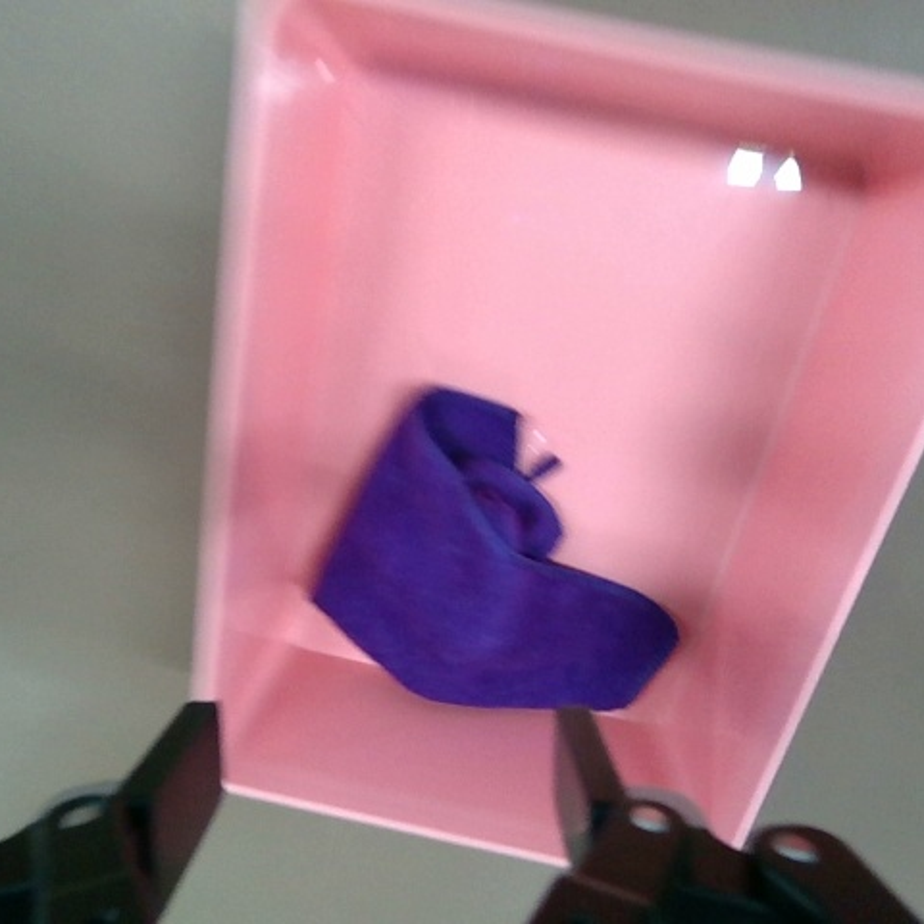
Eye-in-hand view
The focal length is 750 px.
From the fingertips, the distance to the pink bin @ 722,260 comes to 0.261 metres.
